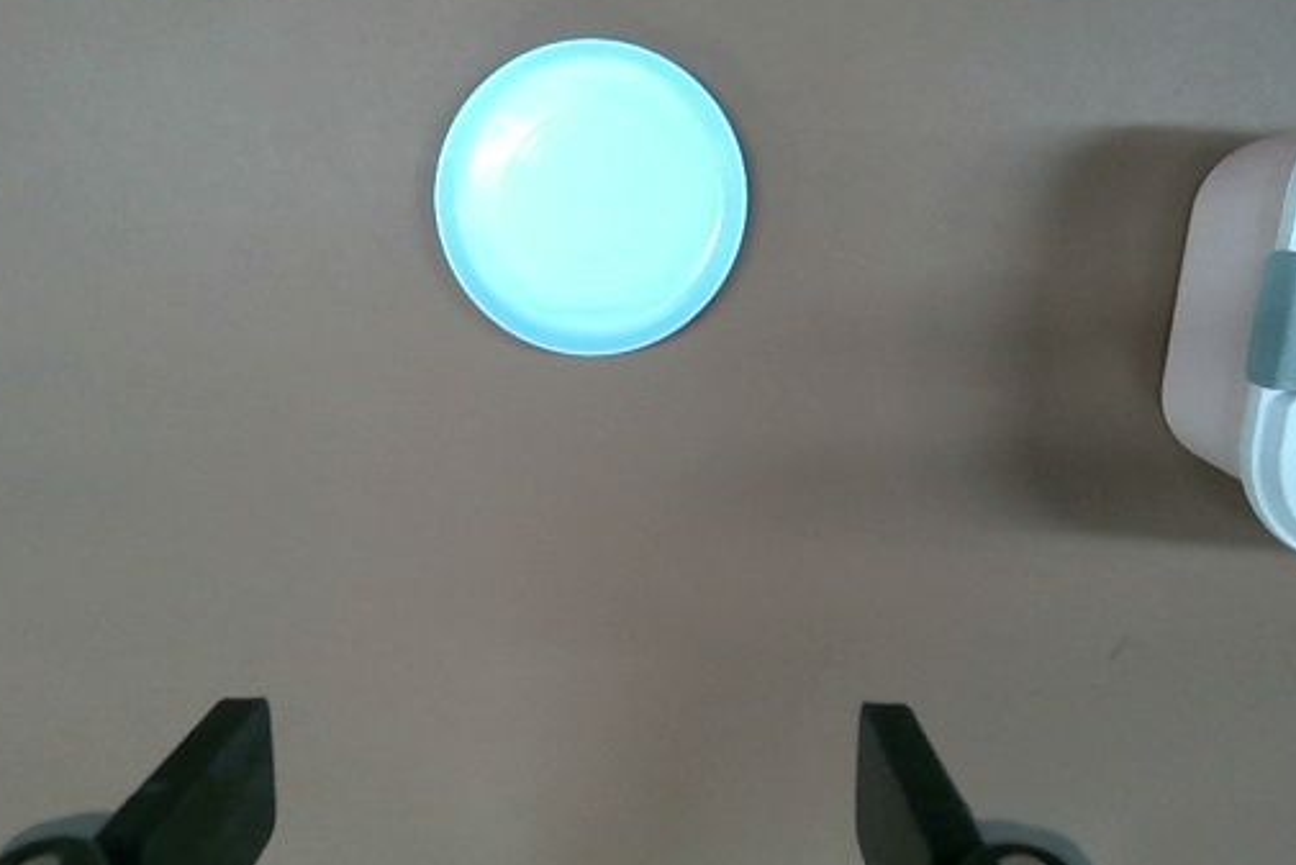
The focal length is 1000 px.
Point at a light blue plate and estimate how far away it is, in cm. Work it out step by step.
Location: (594, 193)
Endpoints: (591, 39), (591, 355)
Apparent size = 355 - 39 = 316 px
Real size ~ 18.6 cm
Depth = focal length * real size / apparent size = 1000 * 18.6 / 316 = 58.9 cm
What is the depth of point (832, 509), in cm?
64.1
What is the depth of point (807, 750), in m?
0.669
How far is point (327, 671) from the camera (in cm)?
66.3
